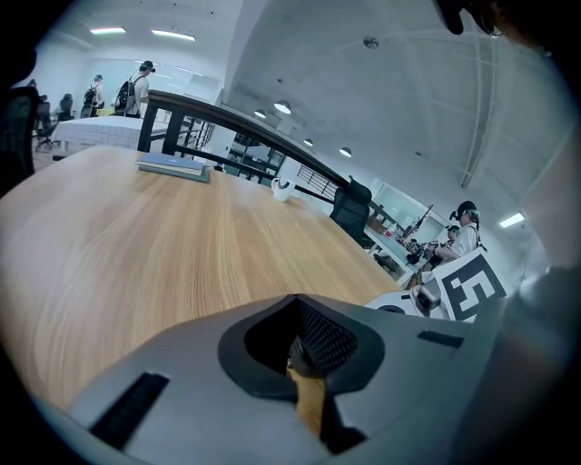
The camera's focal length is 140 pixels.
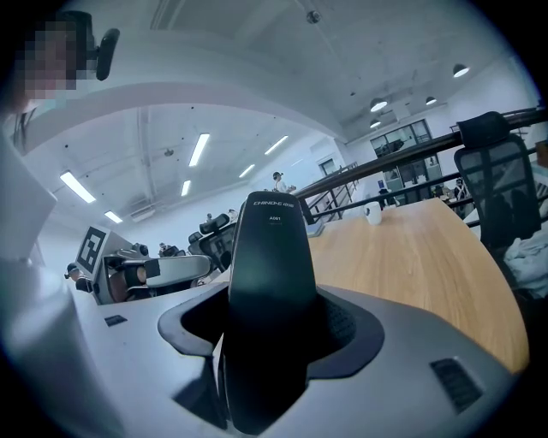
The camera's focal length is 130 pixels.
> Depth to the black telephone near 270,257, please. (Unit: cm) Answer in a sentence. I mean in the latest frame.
The camera is 9.1 cm from the black telephone near 270,257.
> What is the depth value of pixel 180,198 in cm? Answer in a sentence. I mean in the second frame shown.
It's roughly 449.6 cm from the lens.
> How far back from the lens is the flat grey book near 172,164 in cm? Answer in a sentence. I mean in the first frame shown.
I'd say 32.0 cm.
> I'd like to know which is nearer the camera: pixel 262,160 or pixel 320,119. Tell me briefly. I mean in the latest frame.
Looks like pixel 320,119.
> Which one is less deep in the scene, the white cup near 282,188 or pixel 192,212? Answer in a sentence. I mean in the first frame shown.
Pretty sure it's pixel 192,212.
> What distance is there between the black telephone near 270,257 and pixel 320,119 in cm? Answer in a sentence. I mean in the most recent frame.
My estimate is 369.9 cm.
